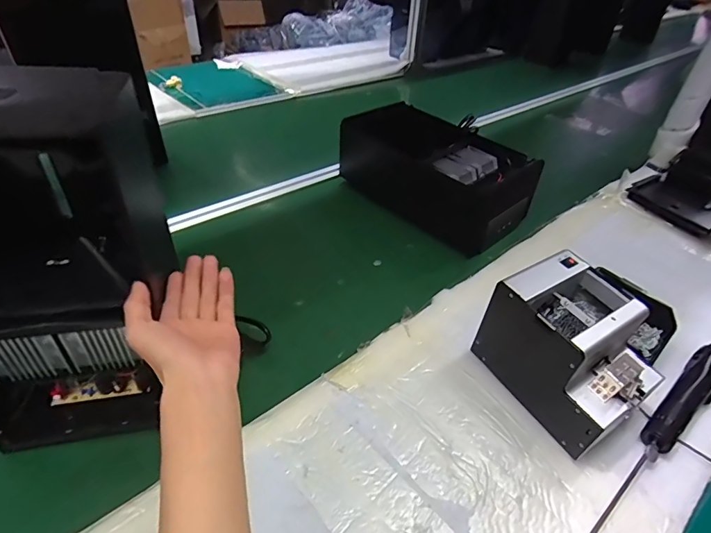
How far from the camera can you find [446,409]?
529mm

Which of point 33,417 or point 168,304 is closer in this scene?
point 168,304

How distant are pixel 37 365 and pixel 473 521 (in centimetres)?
46.5

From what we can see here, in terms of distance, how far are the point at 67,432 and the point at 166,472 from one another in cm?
28.2

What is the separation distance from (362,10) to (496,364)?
2.18 m

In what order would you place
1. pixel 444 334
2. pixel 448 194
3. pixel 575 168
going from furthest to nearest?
1. pixel 575 168
2. pixel 448 194
3. pixel 444 334

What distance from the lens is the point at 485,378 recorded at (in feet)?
1.85

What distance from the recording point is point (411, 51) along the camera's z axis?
1536mm

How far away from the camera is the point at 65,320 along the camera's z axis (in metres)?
0.41

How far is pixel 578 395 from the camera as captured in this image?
18.37 inches

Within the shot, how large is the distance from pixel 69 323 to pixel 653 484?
2.067 feet

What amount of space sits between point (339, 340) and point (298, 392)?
0.10 meters

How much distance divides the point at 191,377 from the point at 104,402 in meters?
0.26

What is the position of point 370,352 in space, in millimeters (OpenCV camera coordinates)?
(21, 116, 582)

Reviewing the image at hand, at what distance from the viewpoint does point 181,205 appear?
3.213ft

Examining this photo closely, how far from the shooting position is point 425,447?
1.614ft

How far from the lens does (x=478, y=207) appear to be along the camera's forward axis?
2.368 feet

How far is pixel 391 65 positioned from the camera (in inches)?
61.56

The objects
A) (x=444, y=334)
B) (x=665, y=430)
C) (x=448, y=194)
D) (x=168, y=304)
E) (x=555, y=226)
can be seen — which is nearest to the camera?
(x=168, y=304)

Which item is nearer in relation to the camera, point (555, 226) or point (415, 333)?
point (415, 333)

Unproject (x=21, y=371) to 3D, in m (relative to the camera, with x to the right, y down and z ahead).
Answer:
(-0.328, 0.104, 0.449)

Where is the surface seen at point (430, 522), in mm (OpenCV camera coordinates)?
(76, 259, 436)
